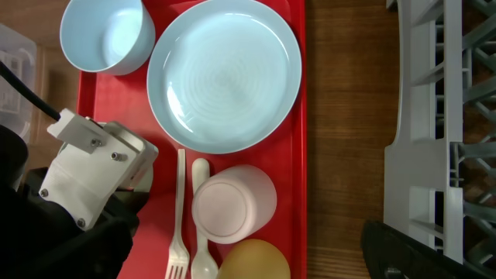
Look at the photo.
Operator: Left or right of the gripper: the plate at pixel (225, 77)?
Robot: left
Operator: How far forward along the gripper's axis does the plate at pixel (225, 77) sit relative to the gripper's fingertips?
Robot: 0.24 m
